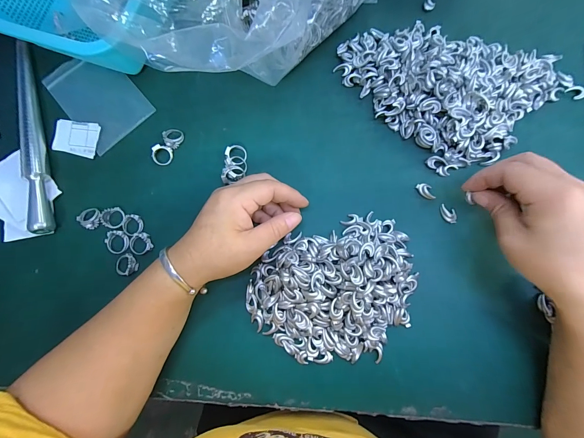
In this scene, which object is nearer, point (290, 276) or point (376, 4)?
point (290, 276)

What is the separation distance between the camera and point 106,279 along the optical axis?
293 mm

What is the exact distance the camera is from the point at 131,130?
0.324m

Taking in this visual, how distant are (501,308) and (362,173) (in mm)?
183

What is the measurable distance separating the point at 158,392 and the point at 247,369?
0.287ft

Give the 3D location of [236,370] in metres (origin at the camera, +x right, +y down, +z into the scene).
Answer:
(-0.054, 0.146, 0.276)

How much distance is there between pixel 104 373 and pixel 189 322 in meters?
0.076

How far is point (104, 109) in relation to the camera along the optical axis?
1.078 feet

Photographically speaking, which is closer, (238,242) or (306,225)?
(238,242)

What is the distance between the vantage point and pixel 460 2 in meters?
0.323

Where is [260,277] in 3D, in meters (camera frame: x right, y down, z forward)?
(-0.031, 0.058, 0.284)

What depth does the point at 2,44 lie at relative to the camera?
0.343 m

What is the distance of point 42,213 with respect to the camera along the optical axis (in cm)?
30.1

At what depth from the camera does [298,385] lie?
10.53 inches

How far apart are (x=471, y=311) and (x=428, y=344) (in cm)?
5.2

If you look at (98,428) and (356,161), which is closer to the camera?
(98,428)

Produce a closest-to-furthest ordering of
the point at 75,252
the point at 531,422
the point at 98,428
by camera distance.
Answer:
the point at 98,428 → the point at 531,422 → the point at 75,252

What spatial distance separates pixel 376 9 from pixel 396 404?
41.3cm

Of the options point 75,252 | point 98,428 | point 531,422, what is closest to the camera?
point 98,428

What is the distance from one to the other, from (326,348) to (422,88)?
0.887 feet

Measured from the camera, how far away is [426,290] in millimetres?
274

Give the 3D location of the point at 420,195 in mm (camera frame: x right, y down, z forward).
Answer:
(129, -23, 290)

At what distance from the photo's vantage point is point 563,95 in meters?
0.299
